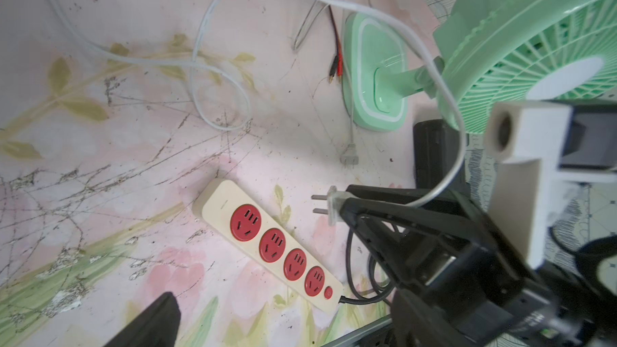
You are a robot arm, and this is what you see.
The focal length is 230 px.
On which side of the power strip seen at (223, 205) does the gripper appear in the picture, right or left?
Right.
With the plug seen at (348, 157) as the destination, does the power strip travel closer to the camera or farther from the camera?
Farther.
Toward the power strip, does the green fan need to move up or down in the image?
Down.
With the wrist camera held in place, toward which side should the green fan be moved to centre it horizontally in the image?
Left.
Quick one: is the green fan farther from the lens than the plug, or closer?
Closer.
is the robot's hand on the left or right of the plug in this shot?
Left.
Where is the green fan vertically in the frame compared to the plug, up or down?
Up.
